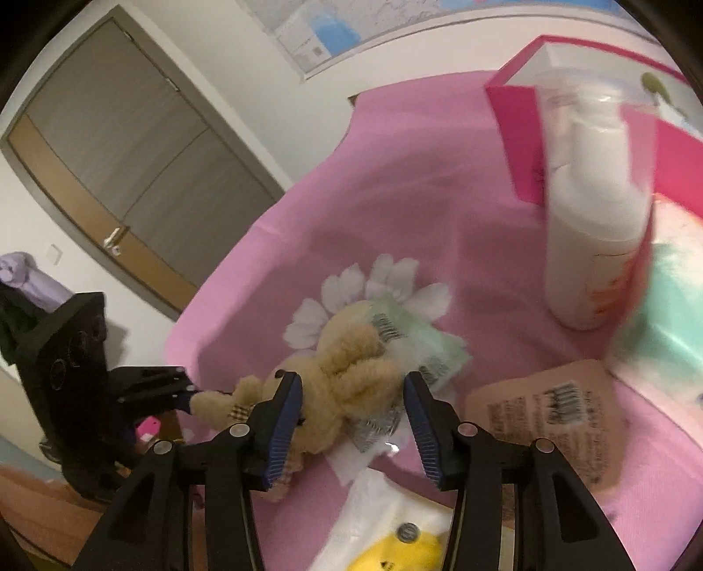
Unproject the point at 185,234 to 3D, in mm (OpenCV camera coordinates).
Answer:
(-801, -359, 1078)

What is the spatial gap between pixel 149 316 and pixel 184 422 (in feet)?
4.335

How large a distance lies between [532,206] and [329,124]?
0.636 m

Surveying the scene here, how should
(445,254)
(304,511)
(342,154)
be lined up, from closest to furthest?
(304,511)
(445,254)
(342,154)

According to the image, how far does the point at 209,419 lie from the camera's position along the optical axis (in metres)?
0.133

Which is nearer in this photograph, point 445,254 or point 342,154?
point 445,254

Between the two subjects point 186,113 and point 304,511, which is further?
point 186,113

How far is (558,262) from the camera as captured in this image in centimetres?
8.9

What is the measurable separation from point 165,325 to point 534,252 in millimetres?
1581

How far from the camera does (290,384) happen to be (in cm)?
10.5

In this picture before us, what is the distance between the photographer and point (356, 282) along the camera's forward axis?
199 millimetres

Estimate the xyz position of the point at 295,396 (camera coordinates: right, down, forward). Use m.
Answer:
(-0.024, 0.036, 0.105)

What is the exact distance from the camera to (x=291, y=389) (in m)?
0.103

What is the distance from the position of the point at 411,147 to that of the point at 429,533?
0.355 metres

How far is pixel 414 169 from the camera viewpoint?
0.247 meters

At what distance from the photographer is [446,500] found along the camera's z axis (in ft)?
0.313

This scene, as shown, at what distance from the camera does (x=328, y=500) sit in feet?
0.393

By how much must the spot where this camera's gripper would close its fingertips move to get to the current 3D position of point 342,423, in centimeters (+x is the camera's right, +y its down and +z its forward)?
(-0.8, 2.5, 0.9)

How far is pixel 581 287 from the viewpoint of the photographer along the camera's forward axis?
8.2cm

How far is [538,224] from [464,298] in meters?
0.078

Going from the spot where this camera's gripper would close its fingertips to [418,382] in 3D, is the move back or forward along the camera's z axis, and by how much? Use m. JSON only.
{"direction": "back", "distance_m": 0.024}

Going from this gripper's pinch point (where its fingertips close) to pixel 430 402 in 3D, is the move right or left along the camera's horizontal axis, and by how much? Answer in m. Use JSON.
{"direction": "right", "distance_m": 0.027}

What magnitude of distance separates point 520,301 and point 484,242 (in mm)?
51

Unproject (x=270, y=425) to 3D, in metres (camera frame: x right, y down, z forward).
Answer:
(-0.027, 0.037, 0.079)

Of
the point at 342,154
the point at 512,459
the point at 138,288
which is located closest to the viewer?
the point at 512,459

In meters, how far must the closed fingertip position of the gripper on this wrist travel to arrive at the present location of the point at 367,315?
0.058

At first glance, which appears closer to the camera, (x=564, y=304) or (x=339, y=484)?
(x=564, y=304)
